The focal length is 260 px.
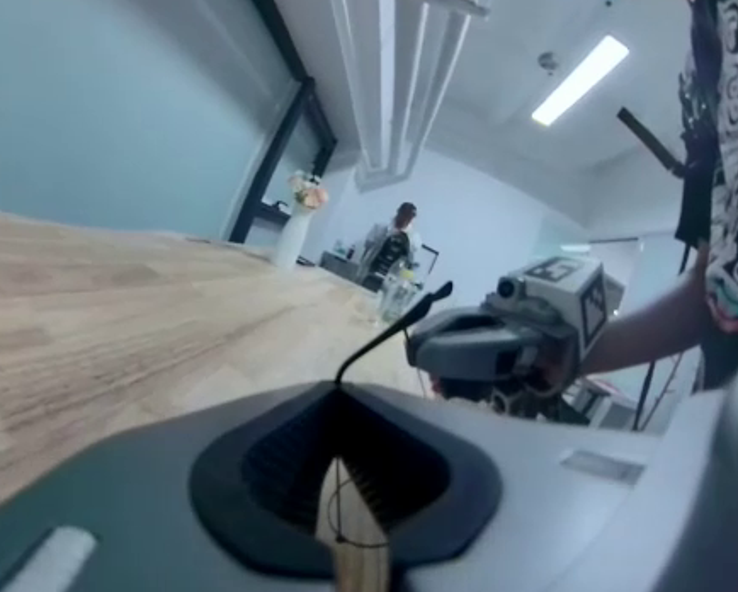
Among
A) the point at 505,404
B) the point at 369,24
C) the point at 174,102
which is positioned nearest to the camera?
the point at 505,404

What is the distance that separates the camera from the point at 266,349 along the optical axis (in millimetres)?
322

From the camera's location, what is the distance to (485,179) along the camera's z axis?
11.130ft

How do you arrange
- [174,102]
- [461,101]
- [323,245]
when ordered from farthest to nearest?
[461,101]
[323,245]
[174,102]

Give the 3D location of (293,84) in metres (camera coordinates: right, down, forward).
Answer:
(-0.468, -1.393, 1.296)

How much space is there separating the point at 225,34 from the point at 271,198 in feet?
4.105

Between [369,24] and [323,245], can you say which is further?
[323,245]

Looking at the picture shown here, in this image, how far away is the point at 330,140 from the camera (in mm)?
2196

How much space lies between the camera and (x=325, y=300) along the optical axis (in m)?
0.758

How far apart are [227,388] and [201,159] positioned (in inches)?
48.48

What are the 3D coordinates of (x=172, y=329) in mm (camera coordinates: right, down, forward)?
(-221, 45, 244)

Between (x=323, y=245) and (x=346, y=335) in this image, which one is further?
(x=323, y=245)

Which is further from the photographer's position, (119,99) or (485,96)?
(485,96)

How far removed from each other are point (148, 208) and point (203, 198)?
1.131 feet

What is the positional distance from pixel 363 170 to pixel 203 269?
294.0 cm

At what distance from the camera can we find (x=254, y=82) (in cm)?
98.1

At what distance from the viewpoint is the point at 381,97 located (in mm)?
1677

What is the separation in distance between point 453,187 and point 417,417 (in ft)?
12.729

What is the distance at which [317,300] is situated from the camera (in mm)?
710

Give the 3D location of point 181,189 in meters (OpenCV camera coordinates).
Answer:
(-0.866, -0.477, 0.928)

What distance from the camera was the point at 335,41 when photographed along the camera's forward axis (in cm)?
90.3

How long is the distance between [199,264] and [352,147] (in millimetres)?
2349

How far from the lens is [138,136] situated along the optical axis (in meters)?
0.586
